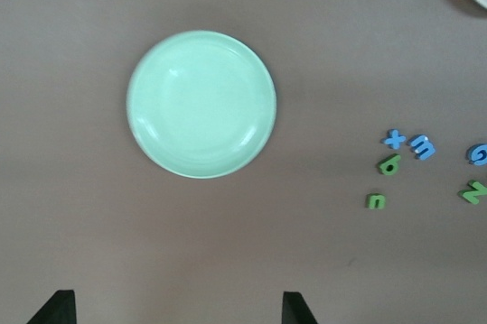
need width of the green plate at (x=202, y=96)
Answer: 0.202 m
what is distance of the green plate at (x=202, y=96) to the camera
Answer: 0.497 m
